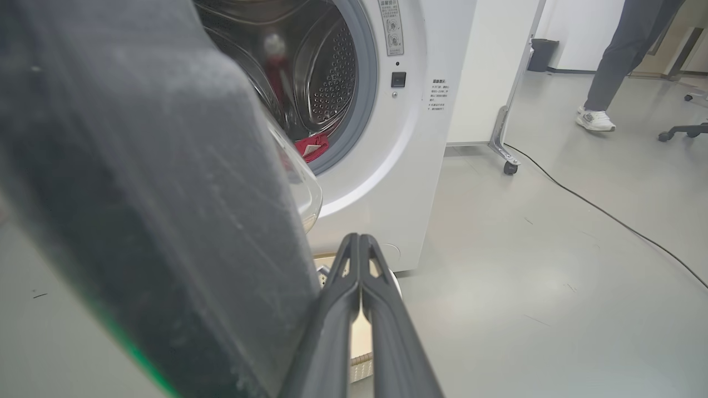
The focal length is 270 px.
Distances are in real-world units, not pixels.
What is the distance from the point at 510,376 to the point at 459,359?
0.084m

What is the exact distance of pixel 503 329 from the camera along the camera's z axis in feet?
1.685

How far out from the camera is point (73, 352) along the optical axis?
43.4cm

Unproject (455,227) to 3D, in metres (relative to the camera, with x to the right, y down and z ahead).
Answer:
(0.271, 0.077, 0.723)

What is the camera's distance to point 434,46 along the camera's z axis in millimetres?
300

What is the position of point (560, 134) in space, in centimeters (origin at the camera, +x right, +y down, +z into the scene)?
(95.3, -29.5, 121.8)

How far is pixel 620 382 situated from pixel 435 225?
0.446 meters

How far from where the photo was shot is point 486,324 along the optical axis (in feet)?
1.708

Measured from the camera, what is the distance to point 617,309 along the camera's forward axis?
0.550 metres

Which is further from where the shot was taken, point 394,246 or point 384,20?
point 394,246

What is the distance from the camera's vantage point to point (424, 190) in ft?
1.412

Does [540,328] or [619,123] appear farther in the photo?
[619,123]

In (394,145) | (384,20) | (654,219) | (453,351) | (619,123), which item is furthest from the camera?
(619,123)

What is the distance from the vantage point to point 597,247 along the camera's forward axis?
688 mm

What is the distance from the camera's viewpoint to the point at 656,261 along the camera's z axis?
64.9 cm

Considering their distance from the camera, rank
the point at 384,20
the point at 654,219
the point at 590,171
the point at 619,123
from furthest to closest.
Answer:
the point at 619,123
the point at 590,171
the point at 654,219
the point at 384,20

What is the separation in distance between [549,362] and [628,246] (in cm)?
47.1

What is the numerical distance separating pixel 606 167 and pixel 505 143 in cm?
37.4

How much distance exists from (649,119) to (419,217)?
1962 mm

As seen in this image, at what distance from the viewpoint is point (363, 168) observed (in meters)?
0.391

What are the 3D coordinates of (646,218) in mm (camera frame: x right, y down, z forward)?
(883, 60, 776)

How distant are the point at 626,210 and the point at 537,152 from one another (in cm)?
36.4
